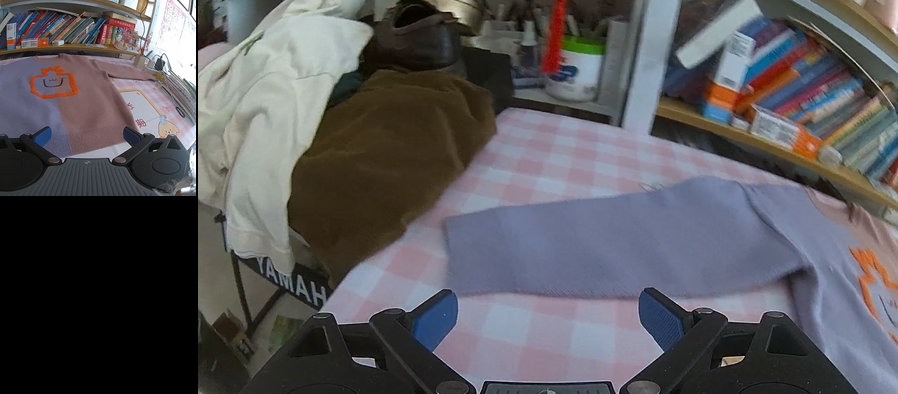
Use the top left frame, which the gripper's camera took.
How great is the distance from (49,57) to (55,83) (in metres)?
0.238

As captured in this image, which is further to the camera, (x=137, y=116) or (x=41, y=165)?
(x=137, y=116)

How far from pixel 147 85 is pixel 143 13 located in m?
0.488

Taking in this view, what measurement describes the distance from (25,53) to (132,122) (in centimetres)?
71.1

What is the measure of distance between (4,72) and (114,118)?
0.400 meters

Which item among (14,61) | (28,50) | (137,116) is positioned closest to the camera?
(137,116)

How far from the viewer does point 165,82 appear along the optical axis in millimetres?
459

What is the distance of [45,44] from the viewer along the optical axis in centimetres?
48.6

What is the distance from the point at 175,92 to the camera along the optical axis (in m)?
0.416

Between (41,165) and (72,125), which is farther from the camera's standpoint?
(72,125)

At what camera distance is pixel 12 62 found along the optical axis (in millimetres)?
362

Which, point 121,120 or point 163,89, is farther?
point 163,89

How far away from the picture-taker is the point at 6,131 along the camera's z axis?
0.521ft

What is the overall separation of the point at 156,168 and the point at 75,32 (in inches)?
26.35

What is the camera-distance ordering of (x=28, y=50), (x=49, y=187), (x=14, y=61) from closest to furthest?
1. (x=49, y=187)
2. (x=14, y=61)
3. (x=28, y=50)

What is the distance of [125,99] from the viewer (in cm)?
34.3

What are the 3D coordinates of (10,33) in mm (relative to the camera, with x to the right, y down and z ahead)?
(-418, -327, 361)

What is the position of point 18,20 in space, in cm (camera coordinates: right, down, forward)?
(-40.3, -42.0, 37.1)

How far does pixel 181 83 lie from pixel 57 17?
0.685 metres

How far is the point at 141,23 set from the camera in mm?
701

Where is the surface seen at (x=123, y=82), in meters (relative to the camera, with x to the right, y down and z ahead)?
(0.100, -0.061, 0.426)

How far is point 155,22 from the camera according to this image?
1.822 feet

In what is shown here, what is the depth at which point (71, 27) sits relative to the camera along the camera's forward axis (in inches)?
20.81
